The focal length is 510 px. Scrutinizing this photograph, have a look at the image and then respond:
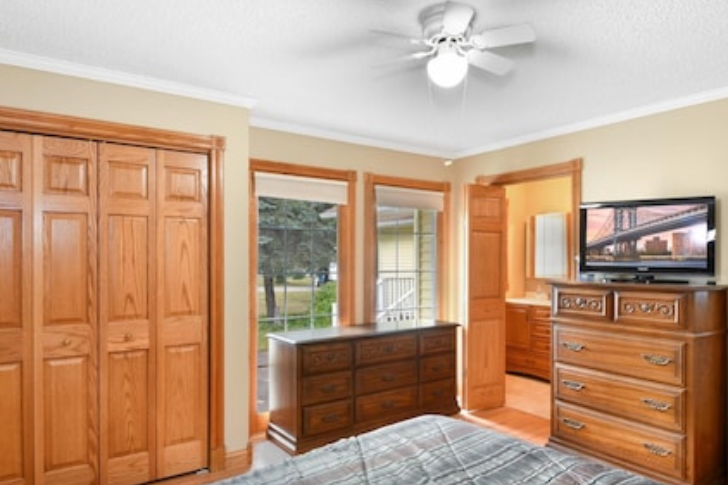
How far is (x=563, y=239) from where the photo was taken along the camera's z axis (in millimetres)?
6190

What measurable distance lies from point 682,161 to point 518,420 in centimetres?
251

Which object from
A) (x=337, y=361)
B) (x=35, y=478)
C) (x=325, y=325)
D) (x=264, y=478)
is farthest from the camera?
(x=325, y=325)

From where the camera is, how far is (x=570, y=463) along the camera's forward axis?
1941 millimetres

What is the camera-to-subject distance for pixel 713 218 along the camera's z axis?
326cm

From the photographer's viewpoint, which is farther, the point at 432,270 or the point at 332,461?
the point at 432,270

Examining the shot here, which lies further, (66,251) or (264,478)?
(66,251)

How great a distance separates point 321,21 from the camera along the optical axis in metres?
2.43

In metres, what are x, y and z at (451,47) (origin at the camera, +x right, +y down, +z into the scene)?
(0.40, -0.87, 2.32)

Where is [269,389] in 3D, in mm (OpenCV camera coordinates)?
(-782, 1239, 4249)

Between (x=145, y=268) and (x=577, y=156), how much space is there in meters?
3.38

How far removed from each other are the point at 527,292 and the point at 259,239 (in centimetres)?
401

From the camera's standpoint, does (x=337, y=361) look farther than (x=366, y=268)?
No

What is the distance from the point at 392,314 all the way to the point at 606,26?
334cm

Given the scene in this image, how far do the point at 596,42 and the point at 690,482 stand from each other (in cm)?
257

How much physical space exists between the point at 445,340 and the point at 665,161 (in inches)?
86.9

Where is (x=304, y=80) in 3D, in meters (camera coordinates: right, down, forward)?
(-0.36, -1.00, 3.23)

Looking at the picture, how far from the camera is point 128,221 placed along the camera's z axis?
3.22m

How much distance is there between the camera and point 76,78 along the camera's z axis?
308 centimetres

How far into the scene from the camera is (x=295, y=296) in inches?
176

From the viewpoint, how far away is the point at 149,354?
10.7ft

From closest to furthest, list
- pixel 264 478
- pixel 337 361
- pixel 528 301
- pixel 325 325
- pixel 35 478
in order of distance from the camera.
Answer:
pixel 264 478
pixel 35 478
pixel 337 361
pixel 325 325
pixel 528 301

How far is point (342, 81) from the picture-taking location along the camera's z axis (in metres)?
3.25
